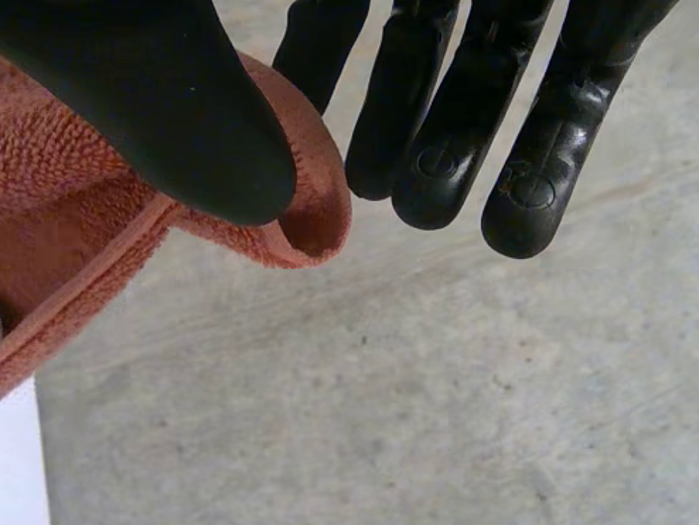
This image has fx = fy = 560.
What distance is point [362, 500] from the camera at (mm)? around 661 millimeters
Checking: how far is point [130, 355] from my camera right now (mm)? around 732 millimeters
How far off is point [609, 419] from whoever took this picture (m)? around 0.670 meters
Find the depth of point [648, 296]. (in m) around 0.710 meters
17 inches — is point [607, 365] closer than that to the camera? no
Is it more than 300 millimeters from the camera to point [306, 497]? yes
